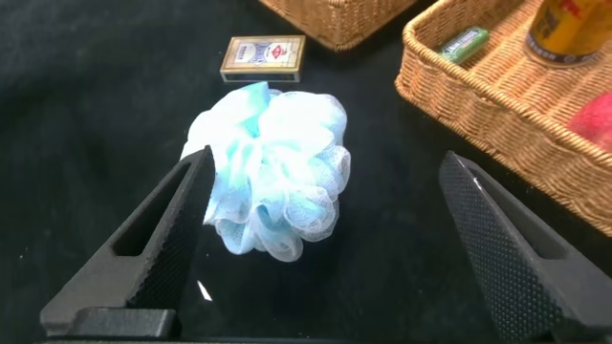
If I'm looking through this camera, how far away is the spot at (329, 219)?
0.210 m

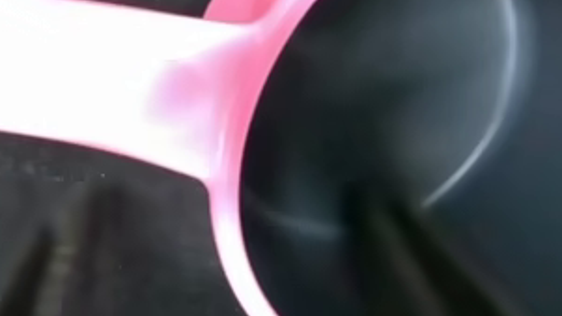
If I'm looking through this camera, how far away is the spot at (66, 186)?
0.125 m

